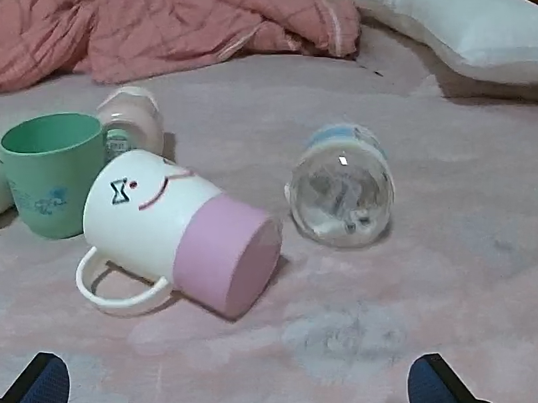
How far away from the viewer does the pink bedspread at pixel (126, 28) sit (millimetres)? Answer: about 880 mm
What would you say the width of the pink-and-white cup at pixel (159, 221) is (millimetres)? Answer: about 115 mm
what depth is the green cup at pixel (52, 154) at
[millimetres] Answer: about 272 mm
